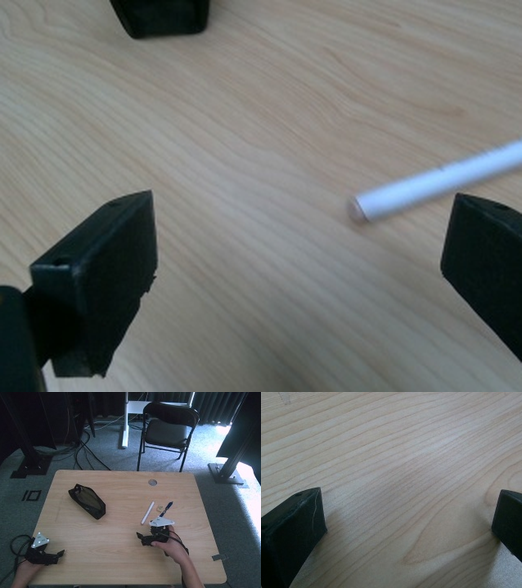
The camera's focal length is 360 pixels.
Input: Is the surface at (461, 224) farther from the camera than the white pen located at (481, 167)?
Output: nope
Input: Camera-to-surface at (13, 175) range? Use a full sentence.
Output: The distance from the camera to the surface at (13, 175) comes out to 187 millimetres.
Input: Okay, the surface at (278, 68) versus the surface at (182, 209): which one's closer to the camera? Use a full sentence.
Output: In the depth comparison of the surface at (278, 68) and the surface at (182, 209), the closer one is the surface at (182, 209).
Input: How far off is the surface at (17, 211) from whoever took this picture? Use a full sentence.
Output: The distance from the camera to the surface at (17, 211) is 174 millimetres.
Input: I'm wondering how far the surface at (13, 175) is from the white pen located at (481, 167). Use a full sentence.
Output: The estimated distance from the surface at (13, 175) to the white pen located at (481, 167) is 236 millimetres.
